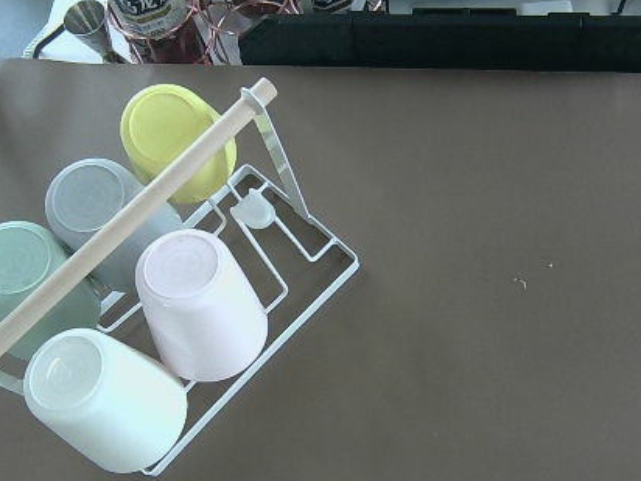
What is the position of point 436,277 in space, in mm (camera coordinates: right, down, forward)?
(90, 29, 561)

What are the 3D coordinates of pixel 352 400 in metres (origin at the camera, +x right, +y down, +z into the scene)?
(0.024, 0.119, 0.532)

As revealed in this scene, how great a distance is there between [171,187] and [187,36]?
0.319 meters

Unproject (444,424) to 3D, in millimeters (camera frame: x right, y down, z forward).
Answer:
(90, 133, 517)

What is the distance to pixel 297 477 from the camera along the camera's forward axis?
1.692 feet

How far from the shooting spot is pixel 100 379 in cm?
39.5

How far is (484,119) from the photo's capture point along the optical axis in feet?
2.001

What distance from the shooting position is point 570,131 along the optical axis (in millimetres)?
595

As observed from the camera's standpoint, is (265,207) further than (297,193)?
No

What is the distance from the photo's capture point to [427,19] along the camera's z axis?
0.598 metres

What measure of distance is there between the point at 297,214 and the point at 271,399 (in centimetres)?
15.3

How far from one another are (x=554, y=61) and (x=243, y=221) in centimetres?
33.3

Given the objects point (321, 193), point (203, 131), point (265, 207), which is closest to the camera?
point (265, 207)

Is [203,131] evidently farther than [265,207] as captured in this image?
Yes

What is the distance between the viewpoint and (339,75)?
64.6 centimetres

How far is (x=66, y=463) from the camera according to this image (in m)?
0.543

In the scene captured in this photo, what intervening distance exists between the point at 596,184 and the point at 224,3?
1.405ft

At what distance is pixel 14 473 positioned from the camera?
1.788 ft

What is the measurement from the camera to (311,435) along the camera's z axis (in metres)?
0.526

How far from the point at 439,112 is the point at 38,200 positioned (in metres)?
0.353

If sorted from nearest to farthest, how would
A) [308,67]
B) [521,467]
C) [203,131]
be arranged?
1. [203,131]
2. [521,467]
3. [308,67]

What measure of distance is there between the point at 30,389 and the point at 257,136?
31.0 centimetres

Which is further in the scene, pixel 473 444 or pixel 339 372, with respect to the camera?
pixel 339 372
